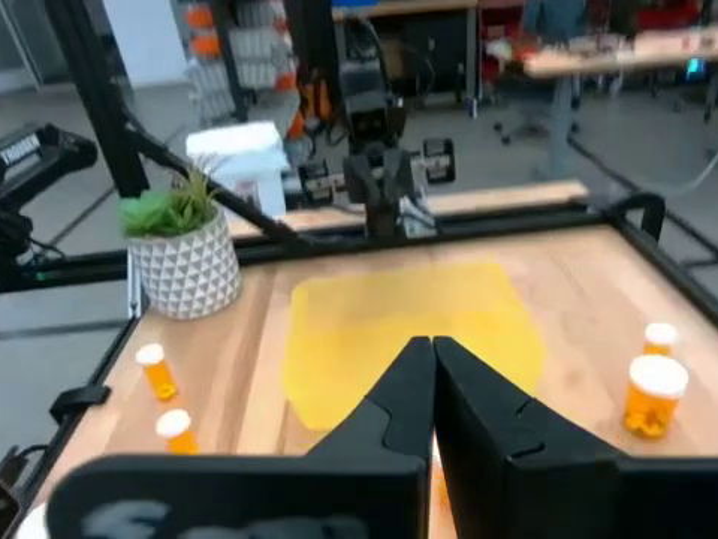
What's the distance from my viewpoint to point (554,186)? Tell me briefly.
I'd estimate 87.6 centimeters.
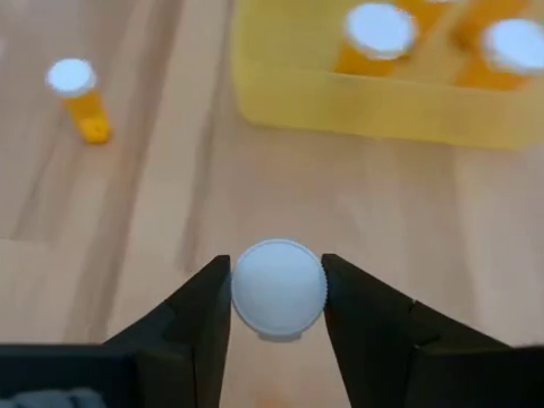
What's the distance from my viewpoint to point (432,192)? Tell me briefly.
I'd estimate 28.3 centimeters.
